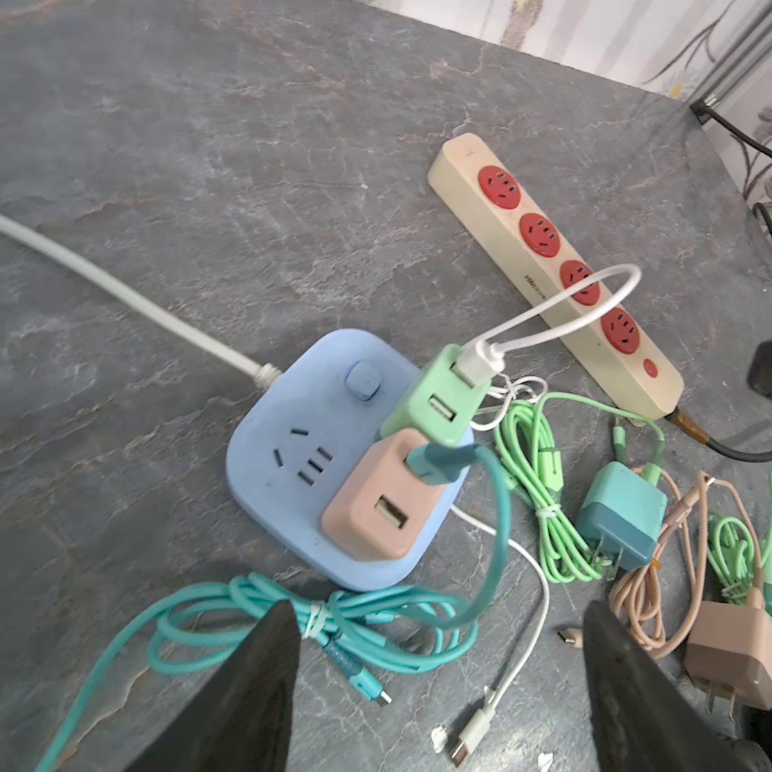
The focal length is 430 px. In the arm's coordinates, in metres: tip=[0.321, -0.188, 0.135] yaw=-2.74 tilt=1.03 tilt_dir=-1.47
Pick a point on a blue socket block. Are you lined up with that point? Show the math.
Blue socket block: pixel (306, 432)
Where the gripper would land if lowered vertically: (331, 627)
Gap right in the picture ≈ -0.025 m
Gap up in the picture ≈ 0.070 m
Picture right, in the arm's axes = (cos(yaw), sin(yaw)) = (cos(-2.74), sin(-2.74)) = (-0.920, -0.391)
Picture up, in the arm's axes = (-sin(yaw), cos(yaw)) = (0.391, -0.920)
Move = gap right × picture right + gap up × picture up = -0.025 × (-0.920, -0.391) + 0.070 × (0.391, -0.920) = (0.050, -0.055) m
Target = tip + move = (0.321, -0.188) + (0.050, -0.055) = (0.371, -0.243) m
Distance to move = √(0.050² + (-0.055)²) = 0.074 m
Lined up (within 0.02 m)? 0.074 ≥ 0.02, so no
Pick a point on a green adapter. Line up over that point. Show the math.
Green adapter: pixel (439, 406)
Where the gripper would land if lowered vertically: (331, 627)
Gap right in the picture ≈ 0.018 m
Gap up in the picture ≈ 0.071 m
Picture right, in the arm's axes = (cos(yaw), sin(yaw)) = (cos(-2.74), sin(-2.74)) = (-0.920, -0.391)
Picture up, in the arm's axes = (-sin(yaw), cos(yaw)) = (0.391, -0.920)
Move = gap right × picture right + gap up × picture up = 0.018 × (-0.920, -0.391) + 0.071 × (0.391, -0.920) = (0.011, -0.072) m
Target = tip + move = (0.321, -0.188) + (0.011, -0.072) = (0.332, -0.260) m
Distance to move = √(0.011² + (-0.072)²) = 0.073 m
Lined up before the move (within 0.02 m)? 0.073 ≥ 0.02, so no
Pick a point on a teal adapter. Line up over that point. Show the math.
Teal adapter: pixel (623, 505)
Where the gripper would land if lowered vertically: (331, 627)
Gap right in the picture ≈ 0.158 m
Gap up in the picture ≈ 0.059 m
Picture right, in the arm's axes = (cos(yaw), sin(yaw)) = (cos(-2.74), sin(-2.74)) = (-0.920, -0.391)
Picture up, in the arm's axes = (-sin(yaw), cos(yaw)) = (0.391, -0.920)
Move = gap right × picture right + gap up × picture up = 0.158 × (-0.920, -0.391) + 0.059 × (0.391, -0.920) = (-0.122, -0.116) m
Target = tip + move = (0.321, -0.188) + (-0.122, -0.116) = (0.199, -0.304) m
Distance to move = √((-0.122)² + (-0.116)²) = 0.168 m
Lined up before the move (within 0.02 m)? 0.168 ≥ 0.02, so no
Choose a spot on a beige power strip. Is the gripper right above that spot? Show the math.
Beige power strip: pixel (478, 188)
Where the gripper would land if lowered vertically: (331, 627)
Gap right in the picture ≈ 0.068 m
Gap up in the picture ≈ 0.261 m
Picture right, in the arm's axes = (cos(yaw), sin(yaw)) = (cos(-2.74), sin(-2.74)) = (-0.920, -0.391)
Picture up, in the arm's axes = (-sin(yaw), cos(yaw)) = (0.391, -0.920)
Move = gap right × picture right + gap up × picture up = 0.068 × (-0.920, -0.391) + 0.261 × (0.391, -0.920) = (0.039, -0.267) m
Target = tip + move = (0.321, -0.188) + (0.039, -0.267) = (0.360, -0.455) m
Distance to move = √(0.039² + (-0.267)²) = 0.270 m
Lined up (within 0.02 m)? 0.270 ≥ 0.02, so no
